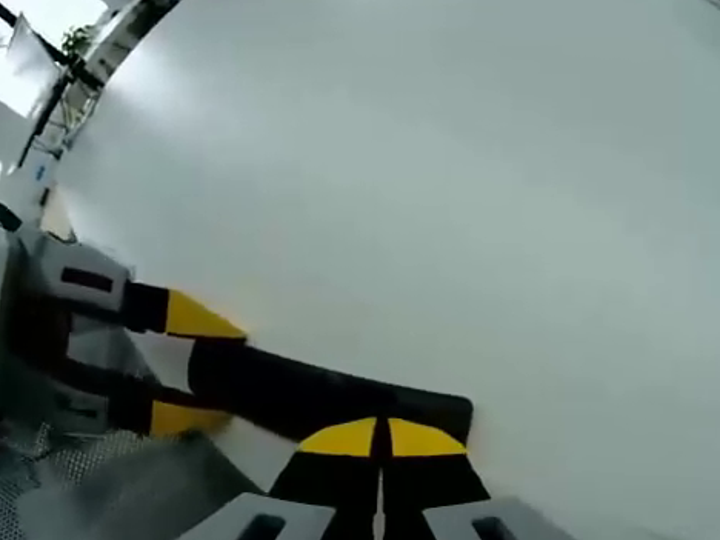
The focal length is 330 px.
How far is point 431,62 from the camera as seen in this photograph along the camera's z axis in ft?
0.596

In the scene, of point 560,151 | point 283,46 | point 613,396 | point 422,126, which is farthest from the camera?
point 283,46

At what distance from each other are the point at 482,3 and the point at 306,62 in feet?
0.509

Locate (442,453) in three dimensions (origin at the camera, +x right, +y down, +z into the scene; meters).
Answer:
(0.021, 0.049, 0.075)

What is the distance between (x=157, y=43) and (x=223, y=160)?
0.486 metres

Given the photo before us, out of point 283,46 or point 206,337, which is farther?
point 283,46

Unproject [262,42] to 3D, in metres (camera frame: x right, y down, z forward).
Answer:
(-0.102, -0.227, 0.258)

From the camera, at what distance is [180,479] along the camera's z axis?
6.03 inches

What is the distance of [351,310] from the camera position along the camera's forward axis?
15.6 cm

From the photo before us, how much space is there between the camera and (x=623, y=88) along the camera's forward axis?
0.436 ft

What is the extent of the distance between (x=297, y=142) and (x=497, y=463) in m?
0.212

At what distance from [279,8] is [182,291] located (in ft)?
1.066

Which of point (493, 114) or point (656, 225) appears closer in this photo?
point (656, 225)

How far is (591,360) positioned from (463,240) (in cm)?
8.3

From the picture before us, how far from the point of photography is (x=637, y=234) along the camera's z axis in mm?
116

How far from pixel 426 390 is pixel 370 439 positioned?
0.192ft

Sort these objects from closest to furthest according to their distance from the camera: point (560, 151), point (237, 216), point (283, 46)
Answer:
point (560, 151)
point (237, 216)
point (283, 46)

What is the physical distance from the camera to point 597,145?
13.3cm

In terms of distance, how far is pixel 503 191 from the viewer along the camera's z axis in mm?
146

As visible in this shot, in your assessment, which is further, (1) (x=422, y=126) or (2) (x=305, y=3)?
(2) (x=305, y=3)

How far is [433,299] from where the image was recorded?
145 millimetres

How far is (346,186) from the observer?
0.573ft

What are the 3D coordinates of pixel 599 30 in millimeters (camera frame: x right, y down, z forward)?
(182, -187, 147)
